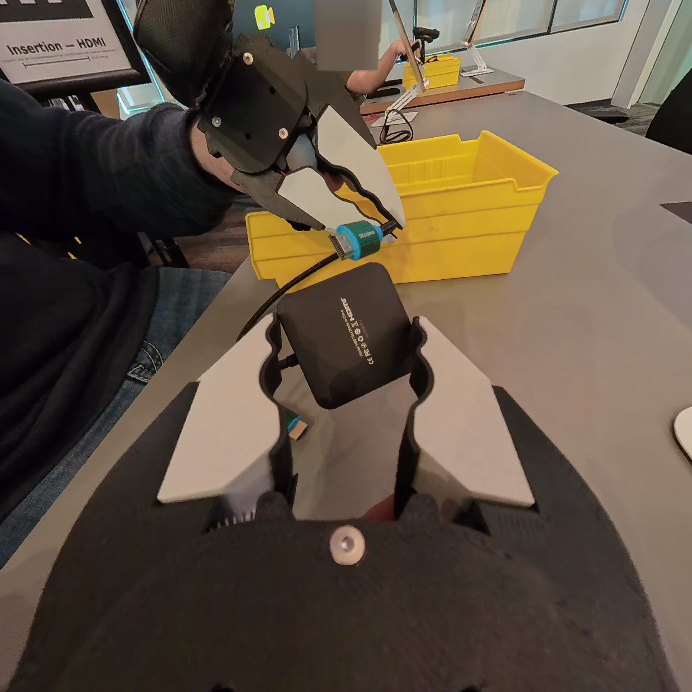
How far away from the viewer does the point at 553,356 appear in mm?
237

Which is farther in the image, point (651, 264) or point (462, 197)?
point (651, 264)

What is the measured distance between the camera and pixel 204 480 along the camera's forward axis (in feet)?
0.21

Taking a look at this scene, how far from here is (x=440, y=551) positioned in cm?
4.9

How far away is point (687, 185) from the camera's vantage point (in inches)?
16.63

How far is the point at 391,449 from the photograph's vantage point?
0.658ft

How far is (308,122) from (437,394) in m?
0.20

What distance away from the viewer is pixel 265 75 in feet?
0.59

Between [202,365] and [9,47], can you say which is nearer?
[202,365]

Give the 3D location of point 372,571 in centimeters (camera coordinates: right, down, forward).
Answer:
(0.4, 3.6, 4.7)

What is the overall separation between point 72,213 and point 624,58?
5821 millimetres

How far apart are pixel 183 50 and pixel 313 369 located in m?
0.14

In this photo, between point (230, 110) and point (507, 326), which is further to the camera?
point (507, 326)

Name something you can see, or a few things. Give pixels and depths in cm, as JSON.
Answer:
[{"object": "green plug", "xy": [359, 239], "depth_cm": 17.4}, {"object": "black switch", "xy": [348, 337], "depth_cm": 14.4}, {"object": "yellow bin", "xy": [468, 209], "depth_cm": 26.9}, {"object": "grey table", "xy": [524, 374], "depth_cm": 22.9}]

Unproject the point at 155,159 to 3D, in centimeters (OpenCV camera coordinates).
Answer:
(-18.3, -17.9, 27.9)

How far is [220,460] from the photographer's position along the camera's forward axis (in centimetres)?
6.7

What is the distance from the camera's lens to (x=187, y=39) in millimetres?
113

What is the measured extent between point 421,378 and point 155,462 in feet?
0.26
